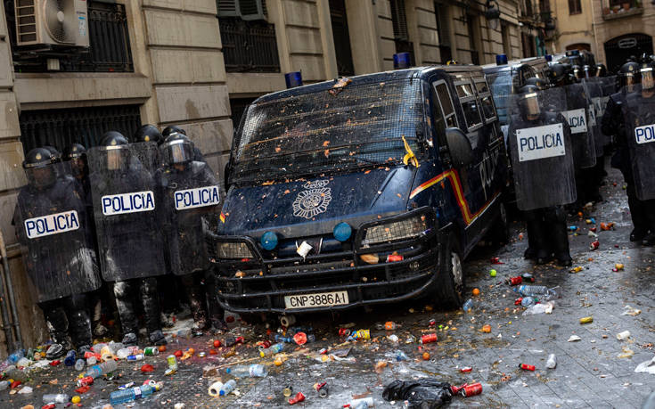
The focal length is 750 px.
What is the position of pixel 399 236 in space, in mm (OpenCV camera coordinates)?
(585, 260, 6113)

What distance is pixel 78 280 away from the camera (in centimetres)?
731

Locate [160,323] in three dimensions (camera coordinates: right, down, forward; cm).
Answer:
(-167, 119, 757)

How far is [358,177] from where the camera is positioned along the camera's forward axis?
661cm

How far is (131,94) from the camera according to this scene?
1016 cm

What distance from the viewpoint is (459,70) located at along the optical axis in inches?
343

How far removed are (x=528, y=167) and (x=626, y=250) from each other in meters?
1.45

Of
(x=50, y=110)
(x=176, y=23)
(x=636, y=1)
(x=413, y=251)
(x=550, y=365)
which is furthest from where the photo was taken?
(x=636, y=1)

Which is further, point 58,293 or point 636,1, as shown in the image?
point 636,1

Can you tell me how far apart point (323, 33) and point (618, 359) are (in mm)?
11824

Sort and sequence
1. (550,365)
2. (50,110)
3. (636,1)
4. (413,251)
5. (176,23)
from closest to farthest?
(550,365), (413,251), (50,110), (176,23), (636,1)

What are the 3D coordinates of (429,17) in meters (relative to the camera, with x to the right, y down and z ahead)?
(2.99, -5.52, 22.23)

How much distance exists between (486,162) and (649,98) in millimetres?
1869

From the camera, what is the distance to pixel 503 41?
3366 cm

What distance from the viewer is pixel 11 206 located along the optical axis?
25.6ft

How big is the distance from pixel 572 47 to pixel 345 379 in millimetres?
51902

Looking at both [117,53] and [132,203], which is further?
[117,53]

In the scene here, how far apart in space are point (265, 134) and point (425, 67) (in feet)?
5.91

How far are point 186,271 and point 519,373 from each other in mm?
3627

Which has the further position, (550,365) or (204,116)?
(204,116)

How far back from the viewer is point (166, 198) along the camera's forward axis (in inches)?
295

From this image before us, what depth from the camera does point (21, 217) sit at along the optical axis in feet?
23.5

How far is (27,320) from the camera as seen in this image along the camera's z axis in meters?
7.66
